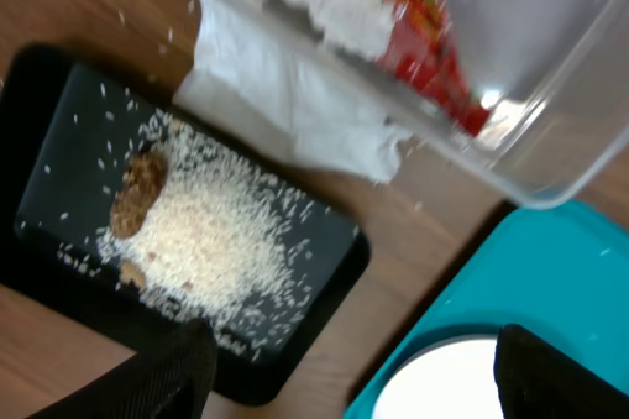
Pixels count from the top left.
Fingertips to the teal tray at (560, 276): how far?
Around 29.1 centimeters.
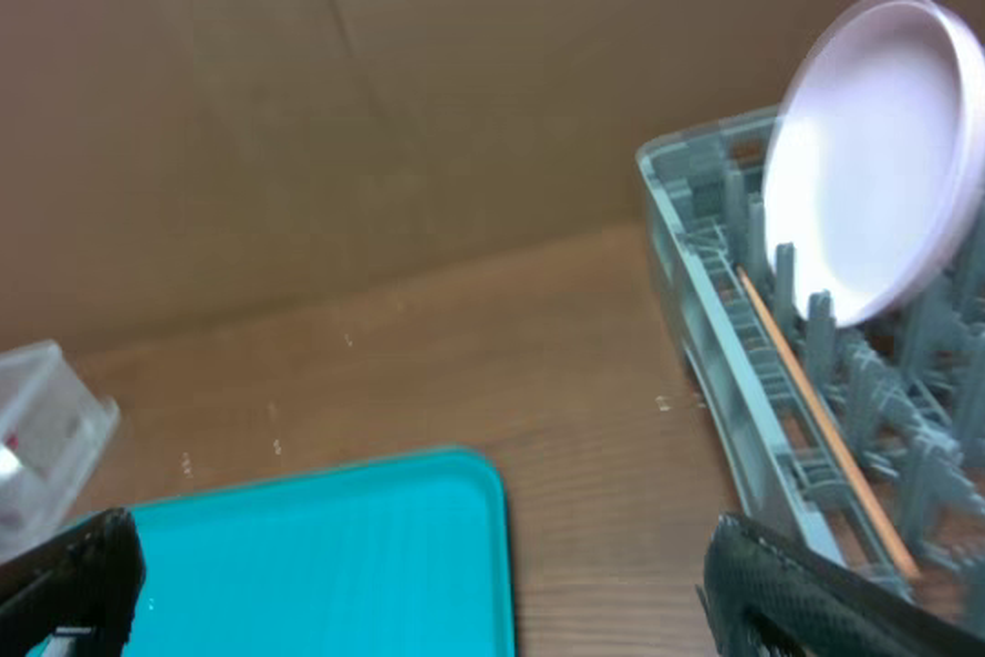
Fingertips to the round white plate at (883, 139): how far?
Around 40.0 centimeters.
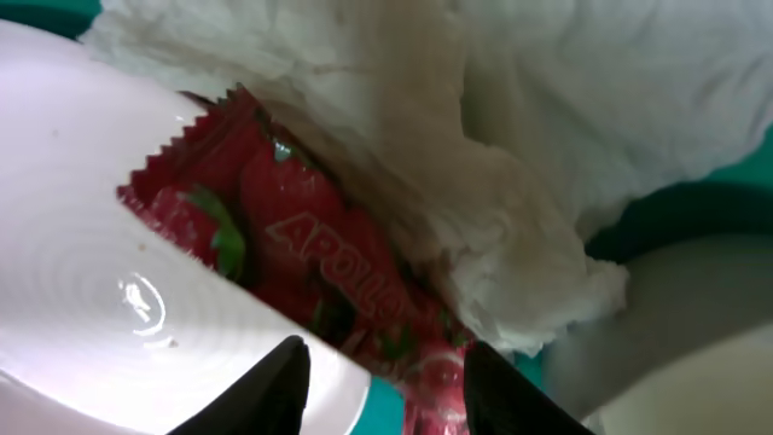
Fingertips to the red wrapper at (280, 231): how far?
Around 4.2 centimeters.
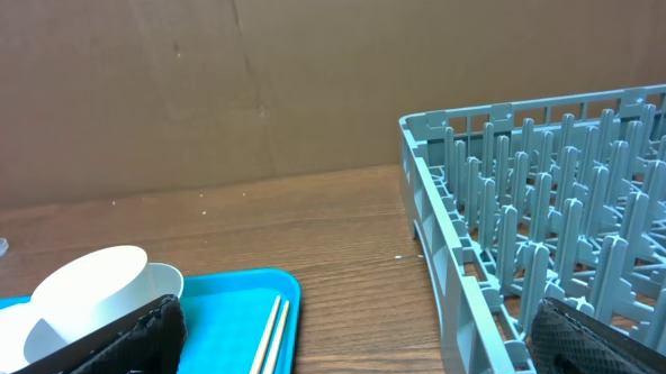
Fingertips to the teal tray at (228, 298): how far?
Around 32.0 centimeters.
